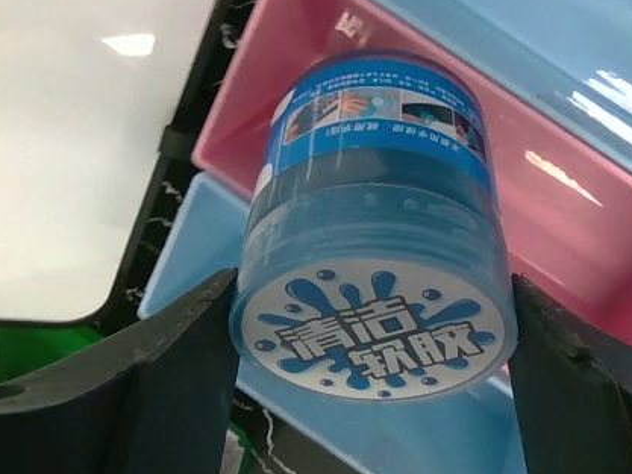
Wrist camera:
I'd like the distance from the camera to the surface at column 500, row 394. Approximately 267mm.
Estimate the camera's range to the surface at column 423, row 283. Approximately 112mm.
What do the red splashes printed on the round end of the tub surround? The splashes are blue rather than red, and they surround large Chinese characters.
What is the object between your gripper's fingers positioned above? Pink and light blue plastic containers
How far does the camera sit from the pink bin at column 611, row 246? Approximately 219mm.
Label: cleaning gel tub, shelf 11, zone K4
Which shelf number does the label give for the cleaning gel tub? Shelf 11
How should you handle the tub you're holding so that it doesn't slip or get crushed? Grip its sides firmly but gently
